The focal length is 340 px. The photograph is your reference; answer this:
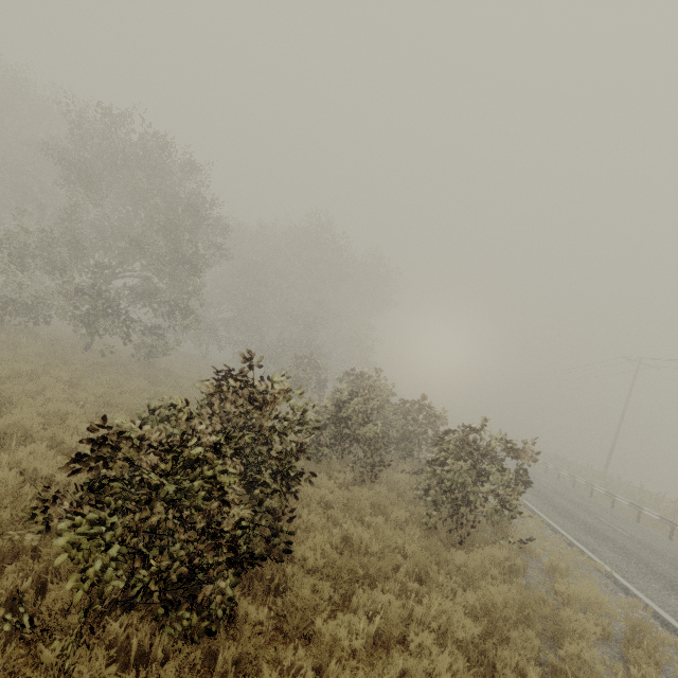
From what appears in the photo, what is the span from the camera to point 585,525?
12812 millimetres

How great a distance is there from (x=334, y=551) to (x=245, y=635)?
1.92 m

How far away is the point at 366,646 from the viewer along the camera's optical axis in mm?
3945

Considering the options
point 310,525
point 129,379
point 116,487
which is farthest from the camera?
point 129,379

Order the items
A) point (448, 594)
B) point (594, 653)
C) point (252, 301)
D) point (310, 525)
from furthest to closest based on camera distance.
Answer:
point (252, 301), point (310, 525), point (448, 594), point (594, 653)

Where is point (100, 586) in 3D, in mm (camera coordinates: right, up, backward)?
(-1938, -2007, -2750)

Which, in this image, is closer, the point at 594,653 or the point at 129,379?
the point at 594,653

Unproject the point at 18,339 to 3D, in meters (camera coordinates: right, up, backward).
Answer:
(-13.35, -0.02, -14.12)

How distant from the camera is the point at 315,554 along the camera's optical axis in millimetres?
5293

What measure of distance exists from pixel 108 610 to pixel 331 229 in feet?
107

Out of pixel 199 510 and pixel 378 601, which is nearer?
pixel 199 510

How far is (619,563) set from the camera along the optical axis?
9695 mm

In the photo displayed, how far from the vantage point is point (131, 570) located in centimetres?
349

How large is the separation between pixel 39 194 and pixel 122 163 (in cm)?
1314

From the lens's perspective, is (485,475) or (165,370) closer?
(485,475)

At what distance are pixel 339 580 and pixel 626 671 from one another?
184 inches

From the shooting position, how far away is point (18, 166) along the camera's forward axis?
74.1 feet

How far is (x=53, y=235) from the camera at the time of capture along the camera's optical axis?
1550 centimetres

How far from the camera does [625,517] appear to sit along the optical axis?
17.9 meters

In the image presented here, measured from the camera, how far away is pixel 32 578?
3.56 m

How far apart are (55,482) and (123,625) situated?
8.94 feet

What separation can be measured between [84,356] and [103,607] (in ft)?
49.5

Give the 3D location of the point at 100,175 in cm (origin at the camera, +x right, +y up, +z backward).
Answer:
(-1056, 724, -1499)
